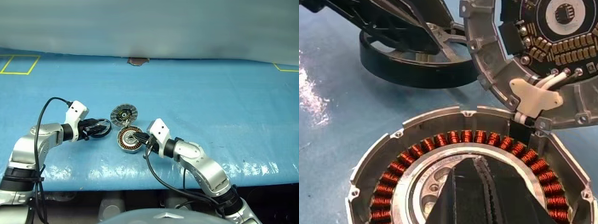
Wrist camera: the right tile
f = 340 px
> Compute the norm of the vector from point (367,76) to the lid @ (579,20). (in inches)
6.1
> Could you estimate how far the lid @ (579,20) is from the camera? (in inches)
5.4
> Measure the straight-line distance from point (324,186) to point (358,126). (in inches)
1.7
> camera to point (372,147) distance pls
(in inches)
5.9
